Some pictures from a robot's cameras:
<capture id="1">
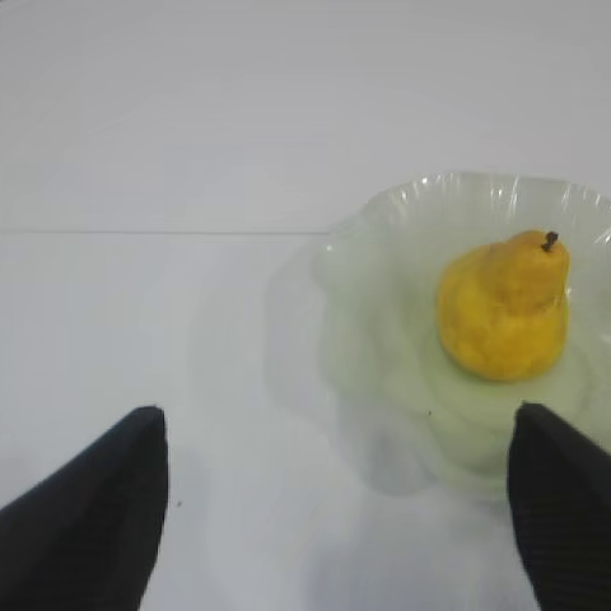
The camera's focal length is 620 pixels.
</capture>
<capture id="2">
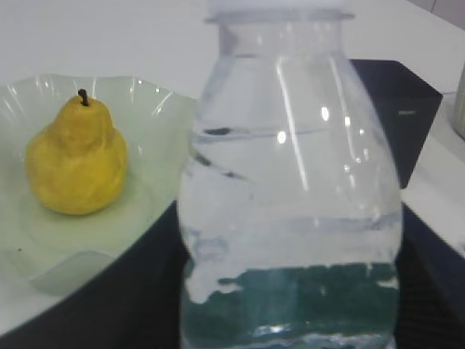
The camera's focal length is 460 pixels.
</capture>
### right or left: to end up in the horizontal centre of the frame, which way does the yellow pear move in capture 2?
Right.

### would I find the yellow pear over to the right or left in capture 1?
Right.

